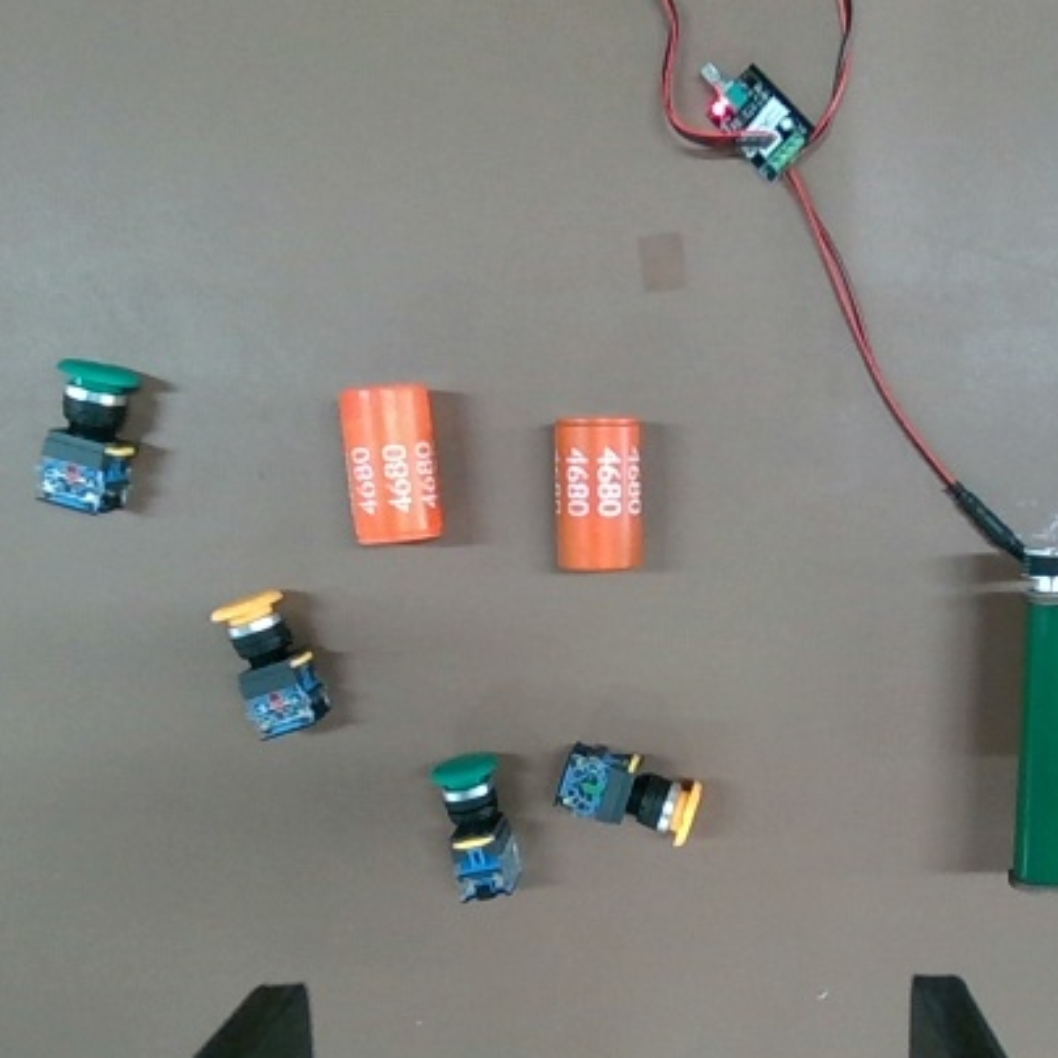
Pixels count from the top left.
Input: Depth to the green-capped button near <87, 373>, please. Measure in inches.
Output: 21.1 inches.
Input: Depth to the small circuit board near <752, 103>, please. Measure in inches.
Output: 20.6 inches.
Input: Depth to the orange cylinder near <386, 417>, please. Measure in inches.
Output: 20.6 inches.
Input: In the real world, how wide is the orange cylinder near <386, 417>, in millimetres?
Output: 45 millimetres.
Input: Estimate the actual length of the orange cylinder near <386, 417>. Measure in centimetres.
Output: 8.1 centimetres.
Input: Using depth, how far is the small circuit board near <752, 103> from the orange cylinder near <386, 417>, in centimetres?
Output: 25.0 centimetres.
